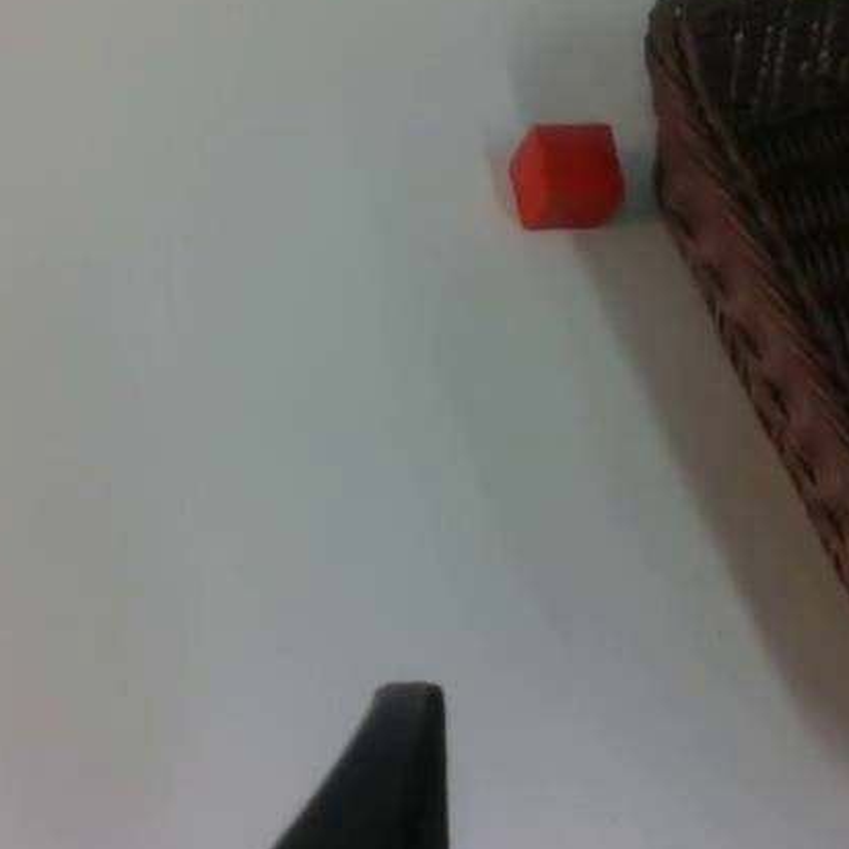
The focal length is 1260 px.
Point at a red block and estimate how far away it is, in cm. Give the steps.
Location: (567, 182)
Endpoints: (512, 176), (621, 176)
Size in pixels = 621 - 512 = 109 px
Real size ~ 3.9 cm
Depth = focal length * real size / size in pixels = 1260 * 3.9 / 109 = 45.1 cm
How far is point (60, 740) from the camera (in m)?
0.350
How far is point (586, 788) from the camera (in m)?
0.387
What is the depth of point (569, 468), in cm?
42.6
